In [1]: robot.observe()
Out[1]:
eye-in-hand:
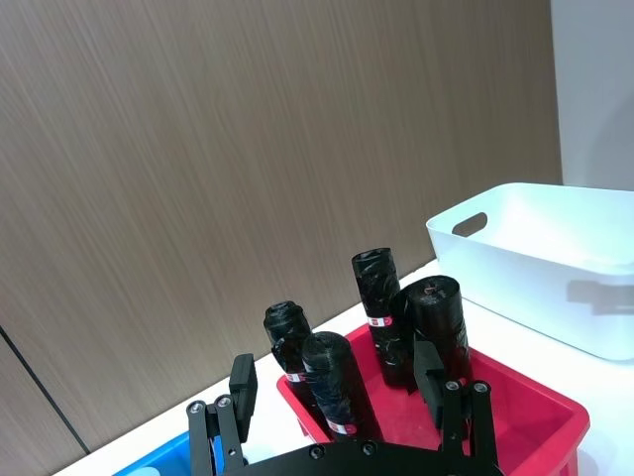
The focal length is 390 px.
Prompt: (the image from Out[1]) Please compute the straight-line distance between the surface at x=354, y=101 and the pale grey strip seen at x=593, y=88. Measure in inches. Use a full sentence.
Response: The vector from the surface at x=354, y=101 to the pale grey strip seen at x=593, y=88 has a length of 19.0 in.

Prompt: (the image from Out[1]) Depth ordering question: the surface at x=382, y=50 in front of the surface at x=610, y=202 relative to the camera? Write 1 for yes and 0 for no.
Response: 0

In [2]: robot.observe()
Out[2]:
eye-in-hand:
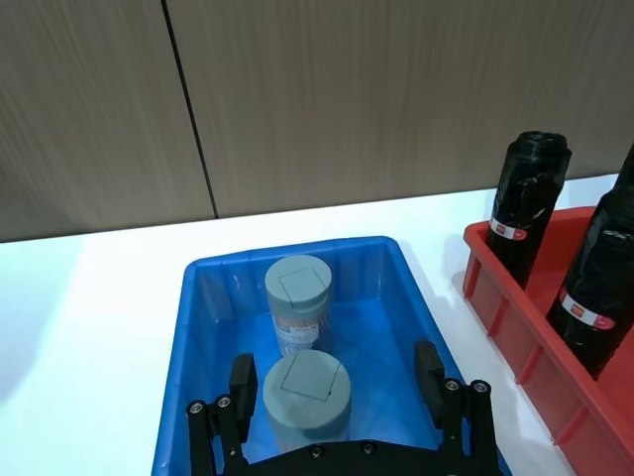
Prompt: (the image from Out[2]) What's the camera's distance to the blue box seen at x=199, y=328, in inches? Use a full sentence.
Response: The z-distance from the camera to the blue box seen at x=199, y=328 is 11.6 in.

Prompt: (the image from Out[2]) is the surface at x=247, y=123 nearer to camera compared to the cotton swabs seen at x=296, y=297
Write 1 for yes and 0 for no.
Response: 0

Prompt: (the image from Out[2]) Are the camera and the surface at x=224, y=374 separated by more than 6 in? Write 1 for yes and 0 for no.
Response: 1

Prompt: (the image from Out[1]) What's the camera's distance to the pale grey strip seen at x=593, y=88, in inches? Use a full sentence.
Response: The depth of the pale grey strip seen at x=593, y=88 is 28.5 in.

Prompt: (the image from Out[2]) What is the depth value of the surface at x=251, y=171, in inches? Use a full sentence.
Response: The surface at x=251, y=171 lies at roughly 18.5 in from the camera.

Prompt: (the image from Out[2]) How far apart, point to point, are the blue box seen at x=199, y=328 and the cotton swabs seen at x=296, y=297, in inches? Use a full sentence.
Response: Measured point to point, the blue box seen at x=199, y=328 and the cotton swabs seen at x=296, y=297 are 3.3 in apart.

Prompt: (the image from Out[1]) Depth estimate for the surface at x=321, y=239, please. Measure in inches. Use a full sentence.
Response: The estimated depth of the surface at x=321, y=239 from the camera is 24.2 in.

